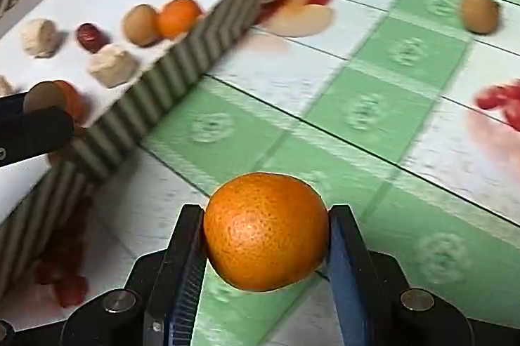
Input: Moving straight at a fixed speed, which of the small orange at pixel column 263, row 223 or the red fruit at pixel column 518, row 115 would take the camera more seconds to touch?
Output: the red fruit
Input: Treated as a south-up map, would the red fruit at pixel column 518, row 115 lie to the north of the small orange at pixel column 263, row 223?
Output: no
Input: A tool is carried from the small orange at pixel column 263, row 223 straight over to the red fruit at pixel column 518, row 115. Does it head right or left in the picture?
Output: right
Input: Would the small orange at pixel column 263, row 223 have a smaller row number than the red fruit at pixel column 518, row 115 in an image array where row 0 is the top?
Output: no
